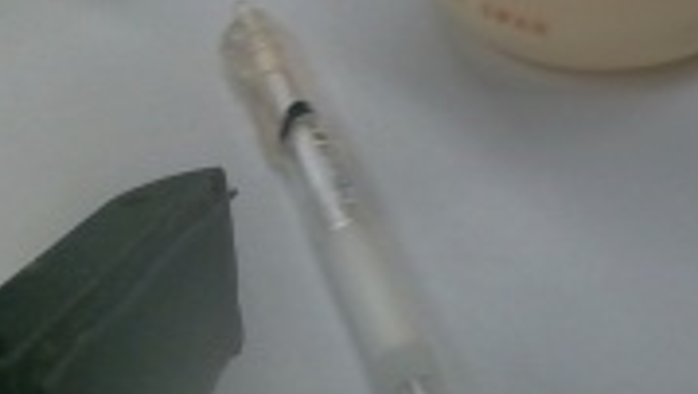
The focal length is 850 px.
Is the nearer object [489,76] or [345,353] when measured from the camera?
[345,353]

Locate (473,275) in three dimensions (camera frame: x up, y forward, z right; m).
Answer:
(-0.016, 0.174, 0.026)

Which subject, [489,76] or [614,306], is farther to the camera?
[489,76]

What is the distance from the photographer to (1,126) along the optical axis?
9.55 inches

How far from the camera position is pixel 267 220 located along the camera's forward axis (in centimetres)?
19.9

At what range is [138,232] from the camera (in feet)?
0.281

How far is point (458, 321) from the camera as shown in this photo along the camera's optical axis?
0.168 meters

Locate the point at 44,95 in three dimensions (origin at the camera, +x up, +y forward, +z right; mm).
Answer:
(28, 248, -79)

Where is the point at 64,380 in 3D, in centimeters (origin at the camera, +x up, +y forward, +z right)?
(-1.3, 6.9, -2.0)

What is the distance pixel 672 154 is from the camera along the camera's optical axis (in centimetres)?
18.1

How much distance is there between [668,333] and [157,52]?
6.38 inches

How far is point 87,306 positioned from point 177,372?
0.015 meters

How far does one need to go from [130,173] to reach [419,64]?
75 mm

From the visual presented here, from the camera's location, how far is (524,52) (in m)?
0.198

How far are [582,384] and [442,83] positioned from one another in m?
0.091

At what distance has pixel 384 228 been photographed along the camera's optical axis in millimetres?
189

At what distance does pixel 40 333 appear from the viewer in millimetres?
70

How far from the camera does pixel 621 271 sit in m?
0.166

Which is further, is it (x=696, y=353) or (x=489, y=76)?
(x=489, y=76)

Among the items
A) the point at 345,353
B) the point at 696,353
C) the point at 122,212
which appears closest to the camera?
the point at 122,212

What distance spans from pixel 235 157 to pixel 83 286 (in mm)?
139

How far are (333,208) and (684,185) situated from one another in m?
0.076

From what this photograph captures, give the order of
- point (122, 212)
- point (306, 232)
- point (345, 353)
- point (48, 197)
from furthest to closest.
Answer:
point (48, 197), point (306, 232), point (345, 353), point (122, 212)
